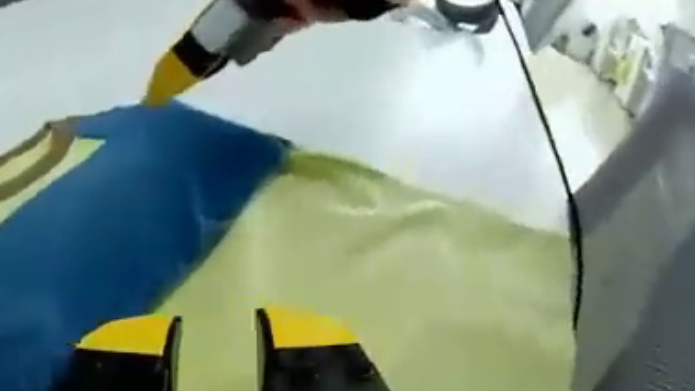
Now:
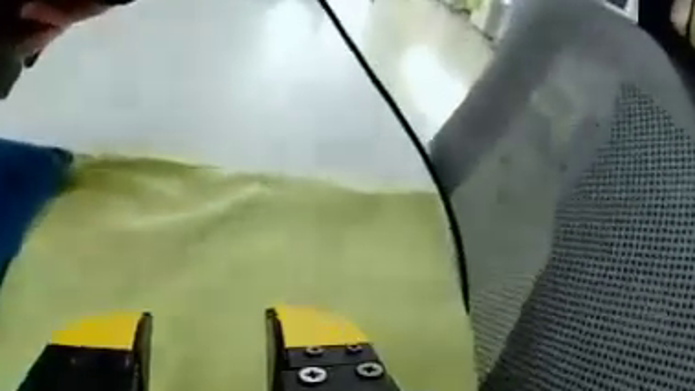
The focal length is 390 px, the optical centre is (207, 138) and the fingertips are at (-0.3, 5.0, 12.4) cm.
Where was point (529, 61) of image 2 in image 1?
[654, 144]
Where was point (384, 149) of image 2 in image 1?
[535, 192]
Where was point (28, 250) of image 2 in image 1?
[245, 218]
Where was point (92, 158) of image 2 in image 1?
[307, 150]
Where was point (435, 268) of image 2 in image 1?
[558, 297]
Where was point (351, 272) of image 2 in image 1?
[497, 287]
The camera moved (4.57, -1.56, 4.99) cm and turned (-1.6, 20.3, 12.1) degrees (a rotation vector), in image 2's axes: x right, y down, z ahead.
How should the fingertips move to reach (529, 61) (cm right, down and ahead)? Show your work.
In image 1: (654, 144)
Lens distortion: too large to triangulate
Depth ≈ 20.1 cm
Right of the camera ≈ 22.8 cm
Down from the camera ≈ -5.4 cm
Offset = (right, down, depth) - fingertips = (22.8, -5.4, 20.1) - (-0.3, 5.0, 12.4) = (23.1, -10.4, 7.7) cm
Would the fingertips close on that exact spot? no
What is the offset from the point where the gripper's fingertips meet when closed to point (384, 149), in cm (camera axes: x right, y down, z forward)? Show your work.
In image 1: (535, 192)
Lens distortion: too large to triangulate
Depth ≈ 27.4 cm
Right of the camera ≈ 13.4 cm
Down from the camera ≈ 0.8 cm
Offset = (right, down, depth) - fingertips = (13.4, 0.8, 27.4) - (-0.3, 5.0, 12.4) = (13.7, -4.2, 15.0) cm
Would the fingertips close on that exact spot? no
